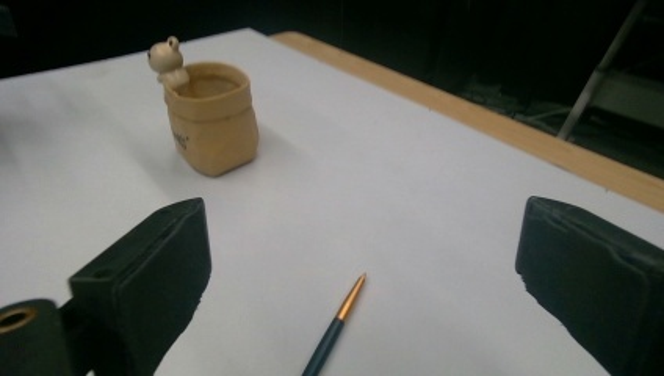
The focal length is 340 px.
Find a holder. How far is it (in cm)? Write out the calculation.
Position in the image: (212, 118)
Endpoints: (167, 115), (249, 88)
Apparent span = sqrt((249 - 167)^2 + (115 - 88)^2) = 86 px
Actual span ≈ 7.3 cm
Distance = focal length * actual span / apparent span = 340 * 7.3 / 86 = 28.9 cm
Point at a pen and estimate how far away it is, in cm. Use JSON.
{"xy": [332, 329], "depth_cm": 20.3}
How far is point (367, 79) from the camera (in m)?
0.530
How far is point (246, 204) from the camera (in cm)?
28.6
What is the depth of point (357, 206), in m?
0.291
